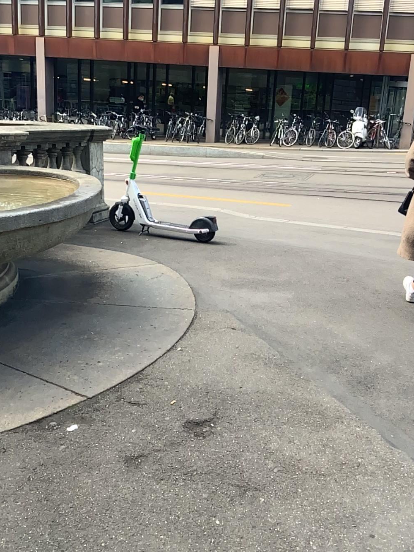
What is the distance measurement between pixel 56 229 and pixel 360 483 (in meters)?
2.34

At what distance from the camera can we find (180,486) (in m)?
2.56

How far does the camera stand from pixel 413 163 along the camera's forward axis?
444 cm

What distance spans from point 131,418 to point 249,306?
1807 millimetres

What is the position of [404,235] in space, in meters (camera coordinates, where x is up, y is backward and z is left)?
(0.28, -4.51, -1.36)

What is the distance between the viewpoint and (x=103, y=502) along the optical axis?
2441mm

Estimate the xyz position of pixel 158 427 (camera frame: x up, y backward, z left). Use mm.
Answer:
(-688, -3011, 217)

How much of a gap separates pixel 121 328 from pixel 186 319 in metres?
0.46

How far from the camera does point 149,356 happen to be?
3759 millimetres

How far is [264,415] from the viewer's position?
10.4 ft

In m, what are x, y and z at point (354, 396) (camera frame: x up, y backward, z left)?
(-0.63, -3.42, -0.77)

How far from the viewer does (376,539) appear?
2284 millimetres

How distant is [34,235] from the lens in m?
3.85

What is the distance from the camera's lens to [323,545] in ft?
7.35

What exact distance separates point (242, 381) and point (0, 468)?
1369mm

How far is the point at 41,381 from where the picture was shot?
3.39 m
